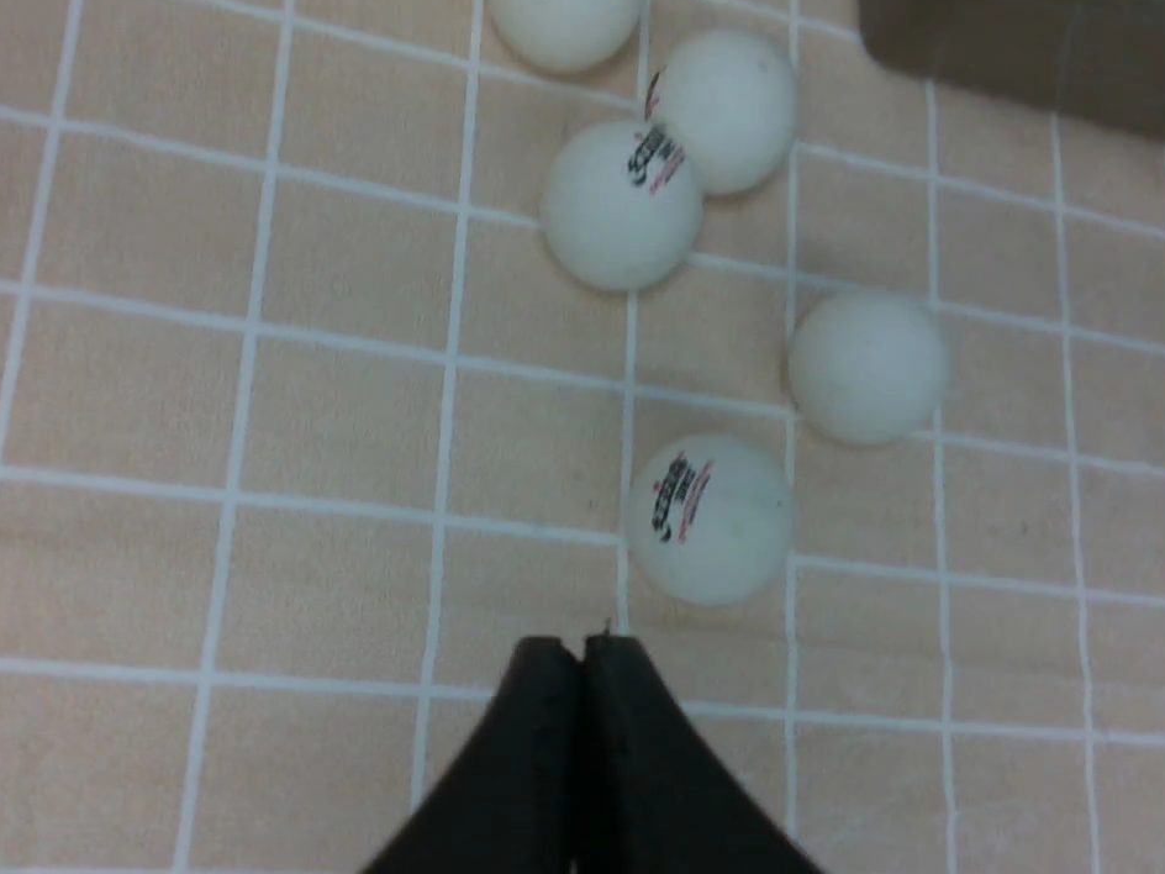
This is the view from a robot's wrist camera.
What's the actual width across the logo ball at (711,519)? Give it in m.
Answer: 0.04 meters
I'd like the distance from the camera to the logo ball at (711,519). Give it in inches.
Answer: 10 inches
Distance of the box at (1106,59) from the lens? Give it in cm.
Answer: 30 centimeters
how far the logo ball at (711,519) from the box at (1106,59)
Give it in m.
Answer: 0.18 meters
